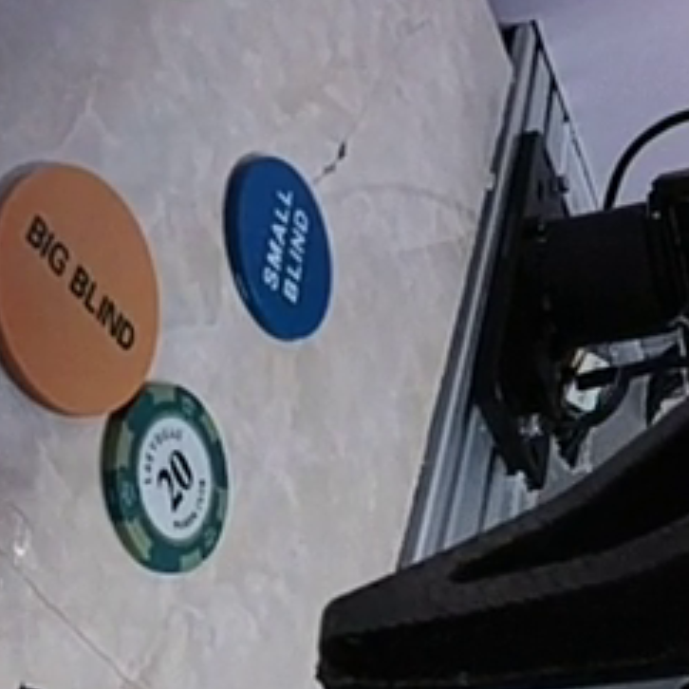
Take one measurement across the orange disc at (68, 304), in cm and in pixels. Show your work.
Physical size ~ 4.8 cm
Edges: (68, 166), (68, 414)
Size in pixels = 414 - 166 = 248 px
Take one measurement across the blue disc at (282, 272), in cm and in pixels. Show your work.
Physical size ~ 4.8 cm
Edges: (263, 158), (294, 341)
Size in pixels = sqrt((294 - 263)**2 + (341 - 158)**2) = 186 px
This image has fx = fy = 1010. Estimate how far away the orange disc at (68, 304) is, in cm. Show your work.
Depth = focal length * physical size / size in pixels = 1010 * 4.8 / 248 = 19.5 cm
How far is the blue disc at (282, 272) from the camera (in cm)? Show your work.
Depth = focal length * physical size / size in pixels = 1010 * 4.8 / 186 = 26.1 cm
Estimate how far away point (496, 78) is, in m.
0.518
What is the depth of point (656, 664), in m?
0.082
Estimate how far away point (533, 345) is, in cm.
42.7
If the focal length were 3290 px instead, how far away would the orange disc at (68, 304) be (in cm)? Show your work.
Depth = focal length * physical size / size in pixels = 3290 * 4.8 / 248 = 63.7 cm
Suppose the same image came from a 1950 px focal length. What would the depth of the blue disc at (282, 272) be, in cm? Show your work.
Depth = focal length * physical size / size in pixels = 1950 * 4.8 / 186 = 50.3 cm
